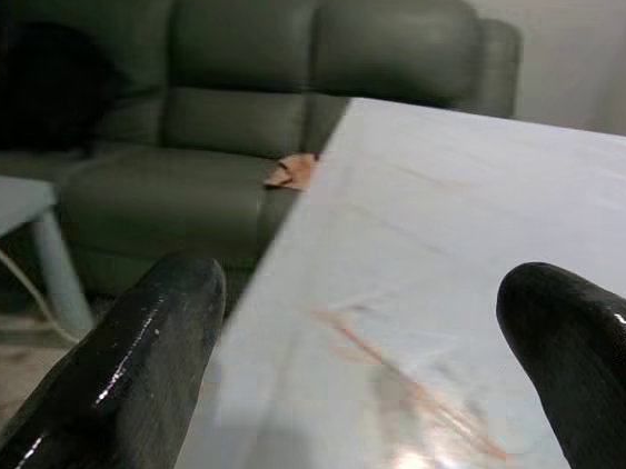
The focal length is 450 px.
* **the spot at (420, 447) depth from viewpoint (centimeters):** 17.0
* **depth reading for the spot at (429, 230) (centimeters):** 34.4
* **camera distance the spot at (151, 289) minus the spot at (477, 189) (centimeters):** -35.9
